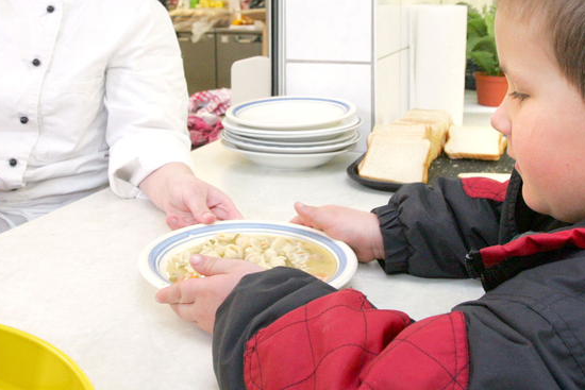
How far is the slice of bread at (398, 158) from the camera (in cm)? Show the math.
Edges: (359, 165), (429, 165)
Physical span ≈ 13.6 cm
Apparent span = 429 − 359 = 70 px
Focal length ≈ 700 px
Distance from the camera = focal length × physical span ÷ apparent span = 700 × 13.6 ÷ 70 = 136.0 cm
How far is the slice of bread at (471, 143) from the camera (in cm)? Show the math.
Edges: (444, 144), (506, 145)
Physical span ≈ 13.4 cm
Apparent span = √((506 − 444)² + (145 − 144)²) = 62 px
Distance from the camera = focal length × physical span ÷ apparent span = 700 × 13.4 ÷ 62 = 151.3 cm
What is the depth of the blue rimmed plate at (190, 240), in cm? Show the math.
Edges: (140, 257), (357, 258)
Physical span ≈ 29.4 cm
Apparent span = √((357 − 140)² + (258 − 257)²) = 217 px
Distance from the camera = focal length × physical span ÷ apparent span = 700 × 29.4 ÷ 217 = 94.8 cm
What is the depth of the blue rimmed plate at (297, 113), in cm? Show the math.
Edges: (226, 112), (355, 112)
Physical span ≈ 29.0 cm
Apparent span = 355 − 226 = 129 px
Distance from the camera = focal length × physical span ÷ apparent span = 700 × 29.0 ÷ 129 = 157.4 cm
